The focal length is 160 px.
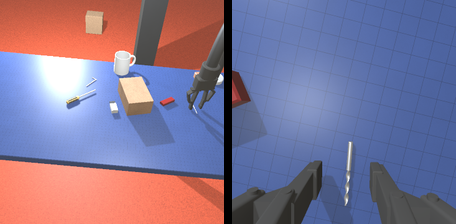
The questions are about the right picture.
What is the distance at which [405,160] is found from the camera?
12.2 cm

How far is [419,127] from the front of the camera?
121 mm

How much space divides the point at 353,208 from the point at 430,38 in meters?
0.146

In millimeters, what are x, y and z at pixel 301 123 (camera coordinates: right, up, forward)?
(-33, -9, 122)

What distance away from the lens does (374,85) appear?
0.393ft

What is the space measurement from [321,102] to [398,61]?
6.7cm

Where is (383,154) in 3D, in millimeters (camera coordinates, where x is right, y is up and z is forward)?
(31, -33, 122)

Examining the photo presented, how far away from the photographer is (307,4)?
0.387ft

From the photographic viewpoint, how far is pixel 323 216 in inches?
4.91

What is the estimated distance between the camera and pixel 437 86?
119 millimetres

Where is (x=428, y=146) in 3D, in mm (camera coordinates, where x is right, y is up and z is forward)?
(67, -27, 121)

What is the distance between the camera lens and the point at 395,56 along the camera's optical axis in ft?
0.389

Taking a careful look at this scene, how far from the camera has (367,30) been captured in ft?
0.388

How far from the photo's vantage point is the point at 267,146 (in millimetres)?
123
